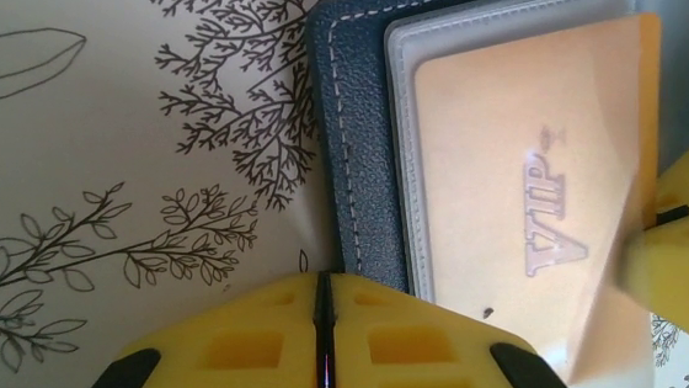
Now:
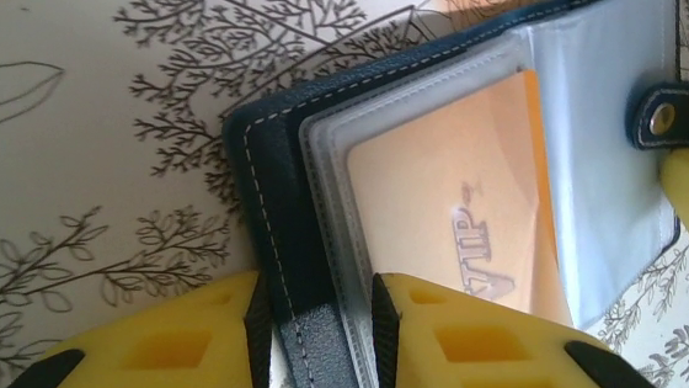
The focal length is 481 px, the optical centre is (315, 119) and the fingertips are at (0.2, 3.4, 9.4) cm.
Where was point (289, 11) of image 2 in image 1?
out of view
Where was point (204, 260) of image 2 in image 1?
[231, 243]
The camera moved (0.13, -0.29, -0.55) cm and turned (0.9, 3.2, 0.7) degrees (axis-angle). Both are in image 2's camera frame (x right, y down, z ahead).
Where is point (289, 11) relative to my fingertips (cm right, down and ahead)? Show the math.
In image 1: out of view, so can't triangulate
Depth ≈ 9.2 cm
Right of the camera = (x − centre x) × depth ÷ focal length = (289 − 315) × 9.2 ÷ 481 = -0.5 cm
Down from the camera = (y − centre y) × depth ÷ focal length = (11 − 119) × 9.2 ÷ 481 = -2.1 cm
From the fingertips = (right, down, depth) − fingertips = (-0.5, -2.1, 9.2) − (0.2, 3.4, 9.4) = (-0.7, -5.5, -0.2) cm
Would closing now pinch that exact spot? no
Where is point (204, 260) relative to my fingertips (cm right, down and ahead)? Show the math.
In image 1: (231, 243)
Lens distortion: small
Corrected for the turn = (231, 243) rotated by (-0.9, -3.2, -0.7) degrees = (204, 254)
Disparity in y = 254 − 260 = -6 px, too small to triangulate
Depth ≈ 8.9 cm
Right of the camera = (x − centre x) × depth ÷ focal length = (204 − 315) × 8.9 ÷ 481 = -2.1 cm
Down from the camera = (y − centre y) × depth ÷ focal length = (260 − 119) × 8.9 ÷ 481 = 2.6 cm
From the fingertips = (right, down, depth) − fingertips = (-2.1, 2.6, 8.9) − (0.2, 3.4, 9.4) = (-2.3, -0.8, -0.5) cm
Would closing now pinch that exact spot? maybe
